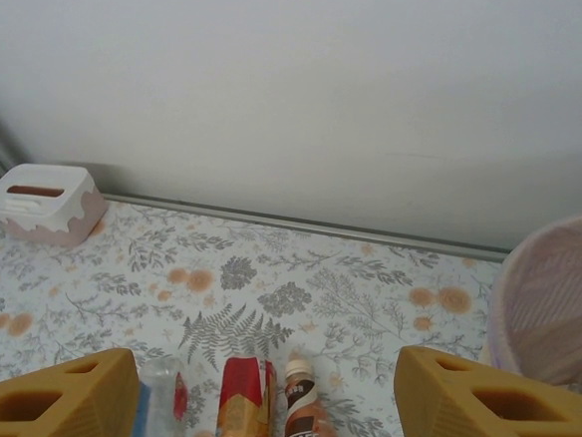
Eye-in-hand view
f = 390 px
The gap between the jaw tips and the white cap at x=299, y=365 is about 0.39 m.
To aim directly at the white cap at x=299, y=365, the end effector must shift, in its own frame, down.
